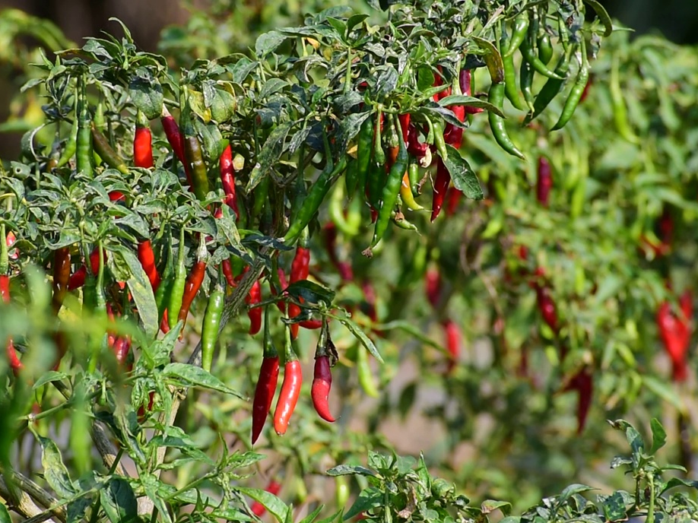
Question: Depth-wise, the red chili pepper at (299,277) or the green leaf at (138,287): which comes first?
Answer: the green leaf

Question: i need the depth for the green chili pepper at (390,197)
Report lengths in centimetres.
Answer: roughly 89.5 cm

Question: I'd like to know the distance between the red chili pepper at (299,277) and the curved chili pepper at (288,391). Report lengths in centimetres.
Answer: roughly 7.0 cm

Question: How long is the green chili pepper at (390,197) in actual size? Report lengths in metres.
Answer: roughly 0.058 m

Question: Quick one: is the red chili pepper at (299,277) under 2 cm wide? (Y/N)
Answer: Y

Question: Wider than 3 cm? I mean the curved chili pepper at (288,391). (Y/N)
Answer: N

